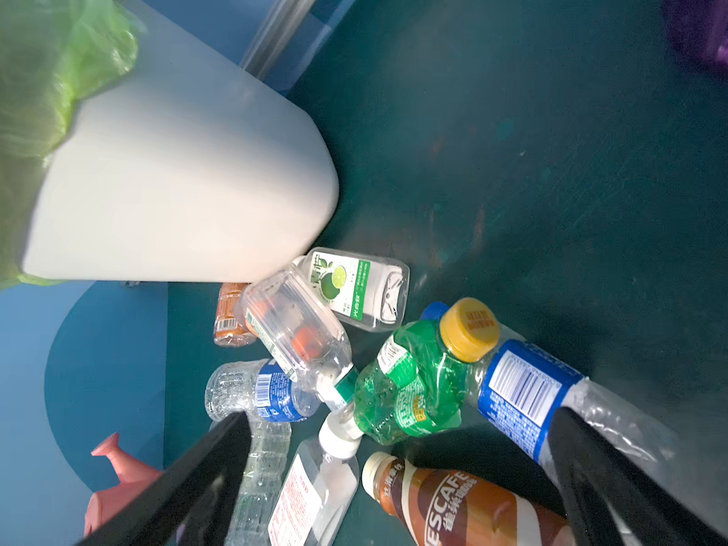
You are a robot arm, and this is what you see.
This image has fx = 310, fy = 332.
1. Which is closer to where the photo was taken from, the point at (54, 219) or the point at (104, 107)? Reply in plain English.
Comparing the point at (54, 219) with the point at (104, 107), the nearer to the camera is the point at (104, 107).
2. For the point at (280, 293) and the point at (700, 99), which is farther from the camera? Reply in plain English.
Looking at the point at (280, 293) and the point at (700, 99), the one further back is the point at (280, 293).
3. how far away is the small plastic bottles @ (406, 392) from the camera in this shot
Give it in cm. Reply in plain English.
In this image, the depth of the small plastic bottles @ (406, 392) is roughly 21.8 centimeters.
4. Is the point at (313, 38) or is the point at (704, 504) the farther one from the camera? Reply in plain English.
Of the point at (313, 38) and the point at (704, 504), the one farther from the camera is the point at (313, 38).
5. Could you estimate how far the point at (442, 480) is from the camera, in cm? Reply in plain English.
The z-distance from the camera to the point at (442, 480) is 21.8 centimeters.
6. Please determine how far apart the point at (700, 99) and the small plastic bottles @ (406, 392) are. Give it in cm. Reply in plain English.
The actual distance between the point at (700, 99) and the small plastic bottles @ (406, 392) is close to 25.0 centimeters.
